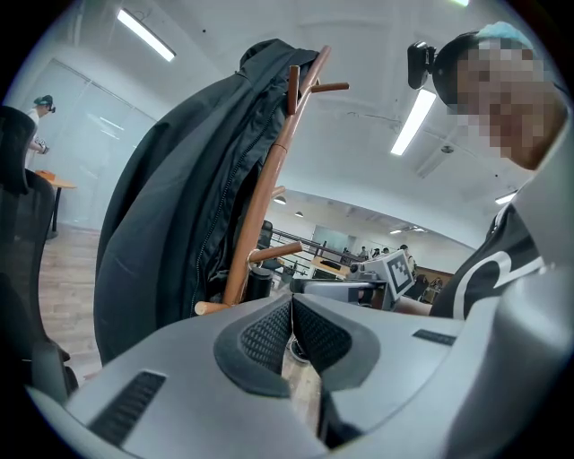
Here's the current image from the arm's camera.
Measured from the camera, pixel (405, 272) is 18 centimetres away.
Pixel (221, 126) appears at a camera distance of 16 centimetres.
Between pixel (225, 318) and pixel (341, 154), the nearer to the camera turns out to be pixel (225, 318).
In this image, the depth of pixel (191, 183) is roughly 15 centimetres.
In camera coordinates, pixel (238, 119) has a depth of 19 centimetres.
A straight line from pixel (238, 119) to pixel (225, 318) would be 28 centimetres long.
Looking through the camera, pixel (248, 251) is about 21 centimetres away.
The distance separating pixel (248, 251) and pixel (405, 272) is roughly 26 centimetres.
